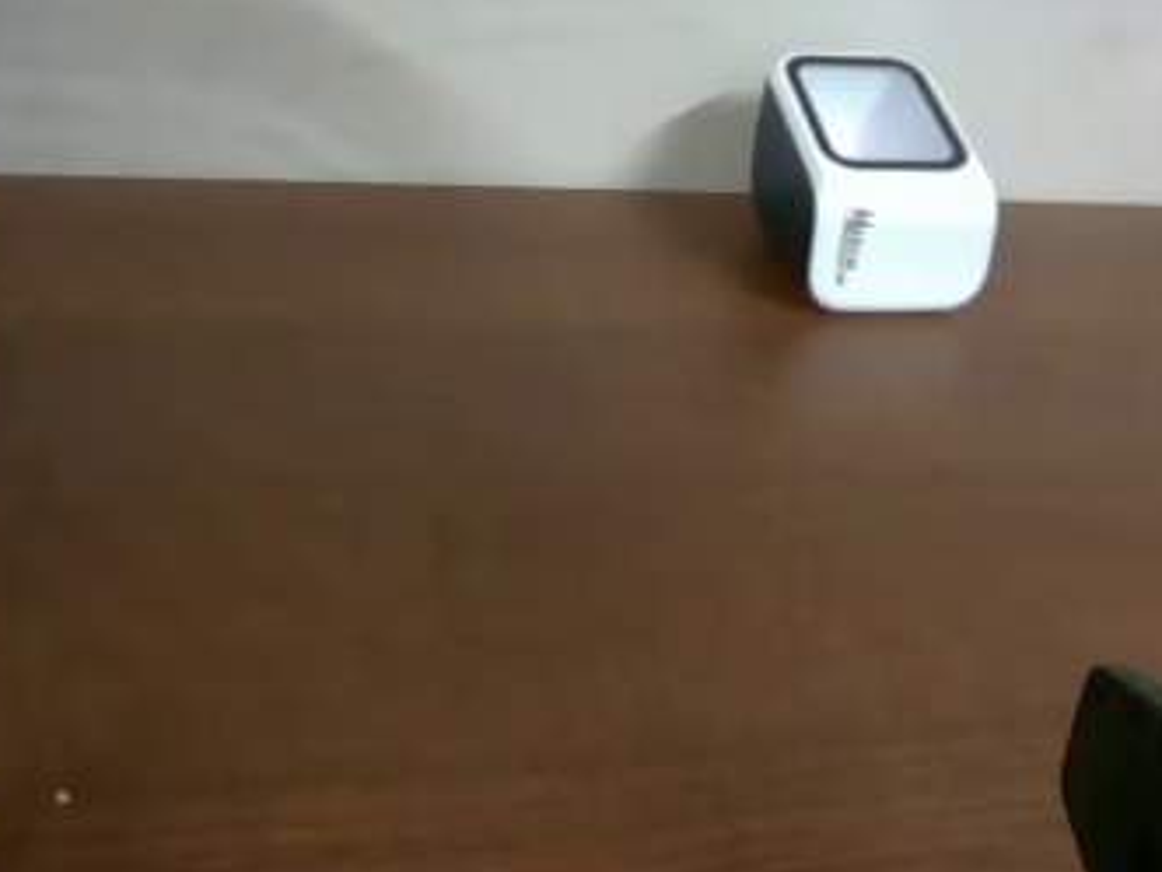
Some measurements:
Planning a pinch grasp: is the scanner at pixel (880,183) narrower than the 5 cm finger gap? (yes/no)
No
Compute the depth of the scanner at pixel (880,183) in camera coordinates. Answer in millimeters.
508 mm
